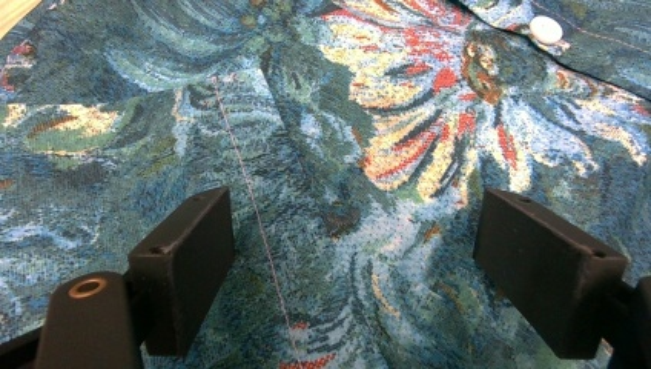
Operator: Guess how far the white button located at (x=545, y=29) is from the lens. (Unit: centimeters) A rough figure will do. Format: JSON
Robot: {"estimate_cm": 13}
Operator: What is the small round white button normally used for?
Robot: Fastening clothing
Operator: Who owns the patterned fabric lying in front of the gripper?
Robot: Can't tell from the photo
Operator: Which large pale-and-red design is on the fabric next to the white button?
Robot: A flower
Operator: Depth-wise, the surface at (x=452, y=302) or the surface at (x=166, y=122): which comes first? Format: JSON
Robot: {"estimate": "surface at (x=452, y=302)"}
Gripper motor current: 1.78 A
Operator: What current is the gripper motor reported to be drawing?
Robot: 1.78 A
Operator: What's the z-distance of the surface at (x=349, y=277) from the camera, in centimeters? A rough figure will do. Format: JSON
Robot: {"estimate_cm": 10}
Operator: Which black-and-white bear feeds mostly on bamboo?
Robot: The giant panda feeds mostly on bamboo.
